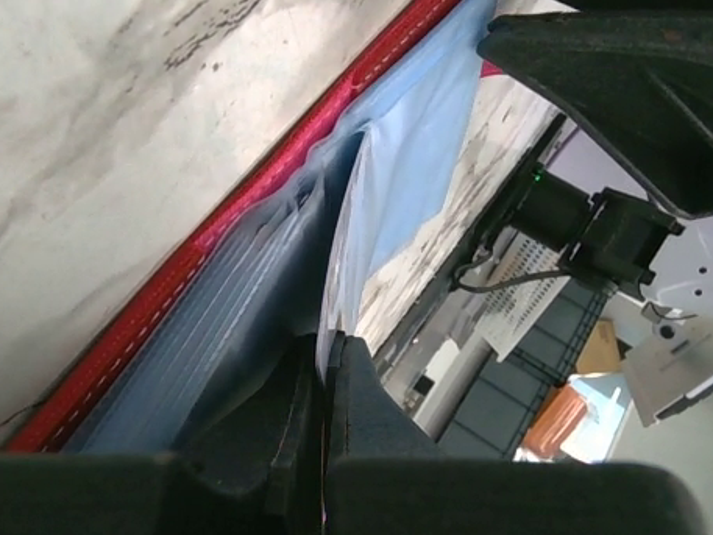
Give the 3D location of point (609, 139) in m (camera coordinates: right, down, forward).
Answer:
(0.066, -0.033, 0.159)

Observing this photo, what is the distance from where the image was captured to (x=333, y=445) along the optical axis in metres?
0.082

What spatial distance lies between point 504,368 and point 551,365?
0.211m

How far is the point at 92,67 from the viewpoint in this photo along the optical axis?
0.202ft

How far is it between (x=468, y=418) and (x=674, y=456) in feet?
3.705

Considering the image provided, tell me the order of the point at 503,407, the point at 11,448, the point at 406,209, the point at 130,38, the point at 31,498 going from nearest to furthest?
1. the point at 31,498
2. the point at 130,38
3. the point at 11,448
4. the point at 406,209
5. the point at 503,407

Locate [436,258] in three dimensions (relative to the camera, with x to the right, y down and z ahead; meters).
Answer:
(0.050, -0.006, 0.382)

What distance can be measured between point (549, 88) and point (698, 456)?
3321mm

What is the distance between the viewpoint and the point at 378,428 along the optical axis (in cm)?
8.7

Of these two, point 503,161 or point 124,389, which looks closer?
point 124,389

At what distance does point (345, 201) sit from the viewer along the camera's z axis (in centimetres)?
12.6

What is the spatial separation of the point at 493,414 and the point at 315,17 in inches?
103.63

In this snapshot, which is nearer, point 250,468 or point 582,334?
point 250,468

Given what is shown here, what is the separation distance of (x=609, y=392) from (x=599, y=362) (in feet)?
0.568

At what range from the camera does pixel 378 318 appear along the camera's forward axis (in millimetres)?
322

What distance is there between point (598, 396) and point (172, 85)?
9.957ft

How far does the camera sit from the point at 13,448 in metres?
0.085

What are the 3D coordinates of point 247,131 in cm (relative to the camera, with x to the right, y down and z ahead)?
(-1.7, -2.1, 9.6)

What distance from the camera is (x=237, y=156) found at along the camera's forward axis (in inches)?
3.84

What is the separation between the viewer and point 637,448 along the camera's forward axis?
2.877 m

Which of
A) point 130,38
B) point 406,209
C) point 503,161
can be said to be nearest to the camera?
point 130,38

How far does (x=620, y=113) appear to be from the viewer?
0.154 meters

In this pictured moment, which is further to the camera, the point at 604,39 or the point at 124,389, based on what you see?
the point at 604,39
